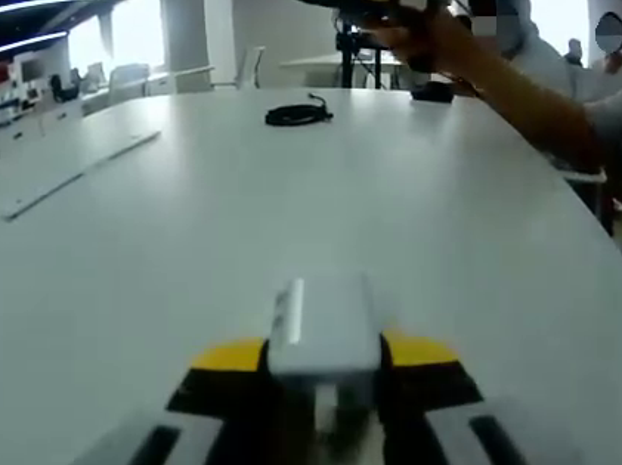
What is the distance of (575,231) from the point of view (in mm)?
177

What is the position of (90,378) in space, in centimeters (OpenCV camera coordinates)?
(-10.3, 7.3, 10.8)

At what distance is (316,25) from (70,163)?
4926 millimetres

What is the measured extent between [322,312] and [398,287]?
6.9 centimetres

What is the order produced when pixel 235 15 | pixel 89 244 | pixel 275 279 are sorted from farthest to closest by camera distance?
pixel 235 15 → pixel 89 244 → pixel 275 279

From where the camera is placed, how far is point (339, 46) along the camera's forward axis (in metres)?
0.887

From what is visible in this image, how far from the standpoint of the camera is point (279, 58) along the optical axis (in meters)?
4.547

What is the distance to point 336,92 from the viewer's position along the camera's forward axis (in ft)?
2.325

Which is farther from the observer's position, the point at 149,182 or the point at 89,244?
the point at 149,182

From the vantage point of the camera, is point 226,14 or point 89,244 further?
point 226,14

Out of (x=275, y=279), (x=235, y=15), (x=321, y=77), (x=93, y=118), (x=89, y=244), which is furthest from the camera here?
(x=235, y=15)

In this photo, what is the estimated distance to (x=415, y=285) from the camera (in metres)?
0.157

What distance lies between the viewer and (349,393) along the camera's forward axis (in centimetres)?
8.8

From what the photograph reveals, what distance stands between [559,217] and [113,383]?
0.311 metres

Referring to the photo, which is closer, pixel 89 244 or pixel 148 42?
pixel 89 244

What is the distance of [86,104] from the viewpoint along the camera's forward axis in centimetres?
203.3

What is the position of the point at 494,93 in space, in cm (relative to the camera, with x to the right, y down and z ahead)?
(23.9, -17.3, 32.4)

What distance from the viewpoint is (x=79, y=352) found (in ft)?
0.393

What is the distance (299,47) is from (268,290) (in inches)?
203.89

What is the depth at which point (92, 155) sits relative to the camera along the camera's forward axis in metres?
0.394

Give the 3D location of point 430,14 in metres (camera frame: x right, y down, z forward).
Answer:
(0.134, -0.238, 0.264)

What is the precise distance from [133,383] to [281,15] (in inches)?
212.86

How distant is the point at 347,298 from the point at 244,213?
14.3cm
